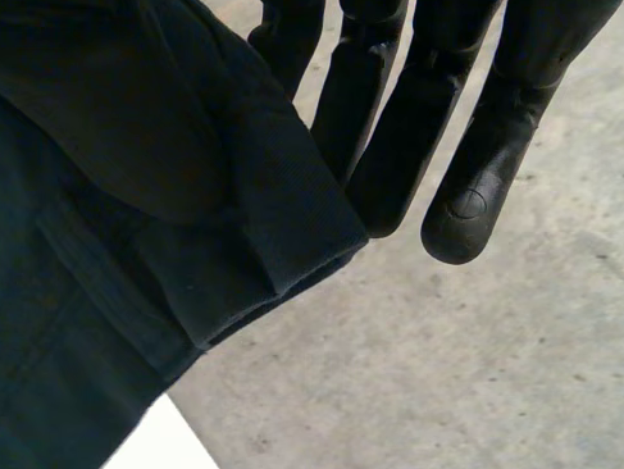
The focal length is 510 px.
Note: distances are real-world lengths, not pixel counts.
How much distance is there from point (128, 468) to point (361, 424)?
293mm

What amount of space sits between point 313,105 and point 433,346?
372 mm

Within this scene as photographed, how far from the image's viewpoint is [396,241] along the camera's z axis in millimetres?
676

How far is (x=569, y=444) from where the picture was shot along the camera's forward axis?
590 millimetres

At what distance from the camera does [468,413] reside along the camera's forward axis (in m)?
0.625

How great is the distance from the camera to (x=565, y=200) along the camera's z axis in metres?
0.623

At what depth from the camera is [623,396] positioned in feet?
1.903

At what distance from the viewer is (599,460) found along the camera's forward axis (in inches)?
22.80

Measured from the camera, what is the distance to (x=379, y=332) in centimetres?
66.7

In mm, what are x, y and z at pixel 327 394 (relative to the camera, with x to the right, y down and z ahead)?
(21, 216, 677)

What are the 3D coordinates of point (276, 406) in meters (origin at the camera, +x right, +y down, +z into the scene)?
(-0.050, 0.240, 0.695)

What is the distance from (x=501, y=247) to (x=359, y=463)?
333mm

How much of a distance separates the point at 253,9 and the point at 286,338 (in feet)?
1.635

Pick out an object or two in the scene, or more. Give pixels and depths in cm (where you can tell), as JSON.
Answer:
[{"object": "shorts", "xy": [60, 267]}, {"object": "grey concrete wall", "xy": [533, 392], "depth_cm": 60.7}]

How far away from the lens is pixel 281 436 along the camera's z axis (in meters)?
0.688
